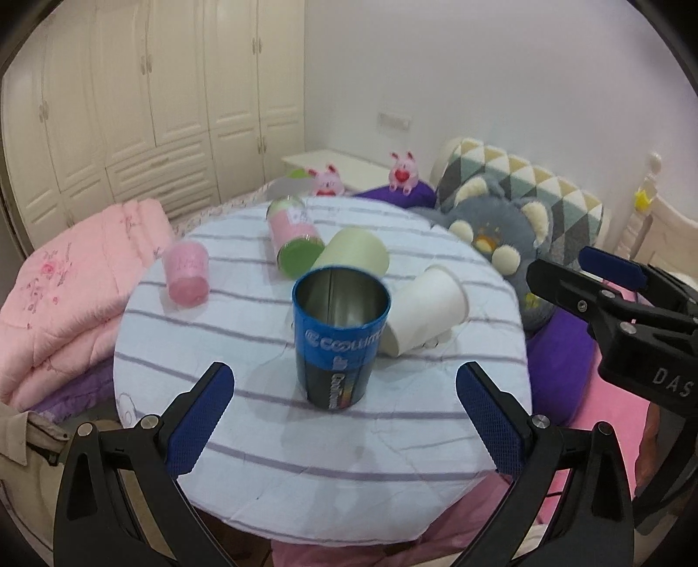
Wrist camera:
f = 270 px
[request] Based on the image, is the blue metal cup at (340, 305) more than 4 in across? (yes/no)
[reply] no
[request] right or left: where does the small pink cup at (185, 261) have to go to get to the white paper cup at (432, 304)?
[reply] right
[request] To place the small pink cup at (185, 261) at the pale green cup at (354, 247), which direction across the image would it travel, left or right?
[reply] right
